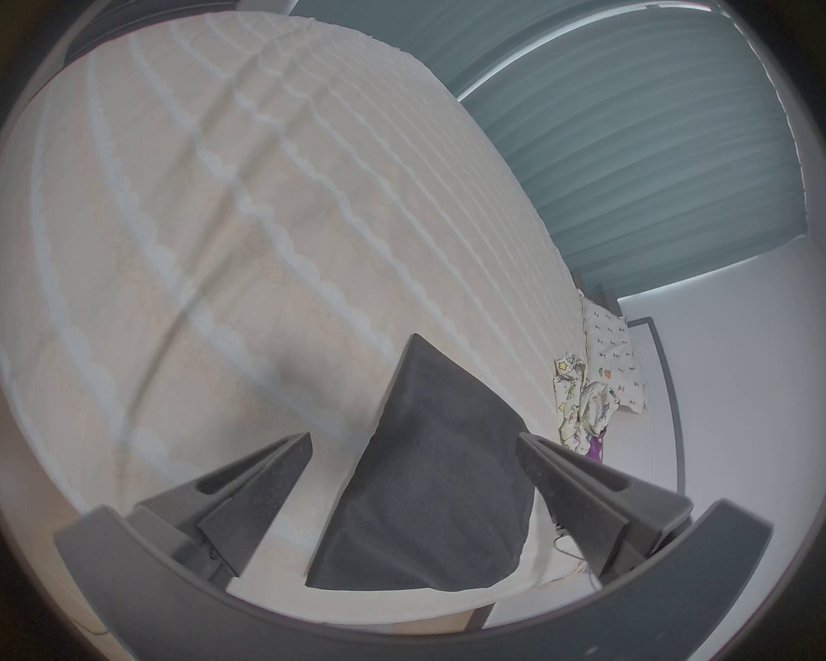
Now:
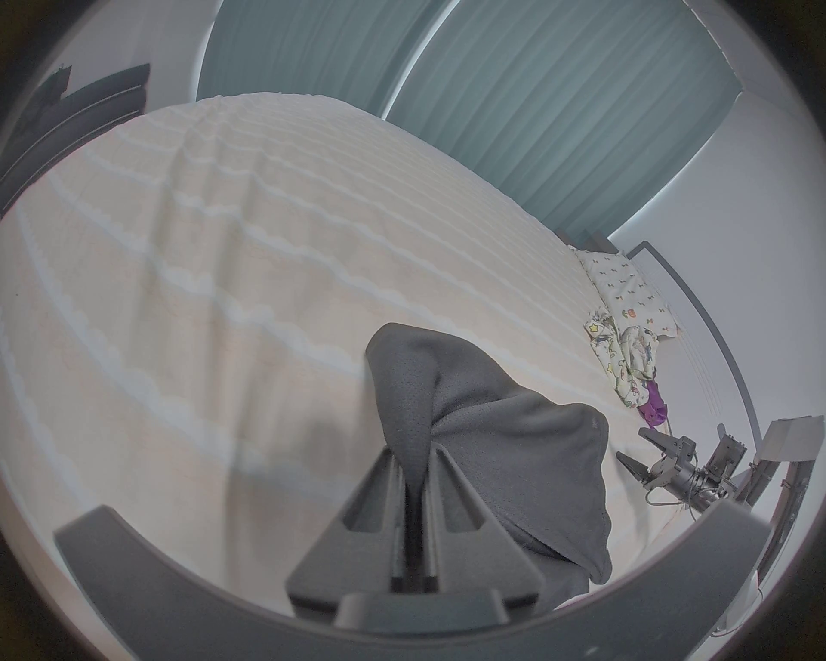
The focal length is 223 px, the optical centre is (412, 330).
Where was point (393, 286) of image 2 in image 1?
[385, 238]
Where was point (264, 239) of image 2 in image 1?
[293, 156]
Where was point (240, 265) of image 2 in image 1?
[264, 168]
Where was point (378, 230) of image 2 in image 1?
[396, 189]
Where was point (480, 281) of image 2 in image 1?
[471, 272]
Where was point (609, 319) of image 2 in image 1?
[582, 366]
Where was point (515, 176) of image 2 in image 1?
[558, 205]
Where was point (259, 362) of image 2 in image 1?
[245, 246]
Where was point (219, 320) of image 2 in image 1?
[228, 203]
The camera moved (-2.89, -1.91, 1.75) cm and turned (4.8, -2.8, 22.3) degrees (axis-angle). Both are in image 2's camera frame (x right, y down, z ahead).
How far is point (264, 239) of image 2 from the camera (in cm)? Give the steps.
In image 1: (293, 156)
Lens distortion: too large to triangulate
Depth by eye ~ 16.2 cm
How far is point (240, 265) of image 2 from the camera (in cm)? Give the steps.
In image 1: (264, 168)
Lens distortion: too large to triangulate
Depth by eye ~ 13.8 cm
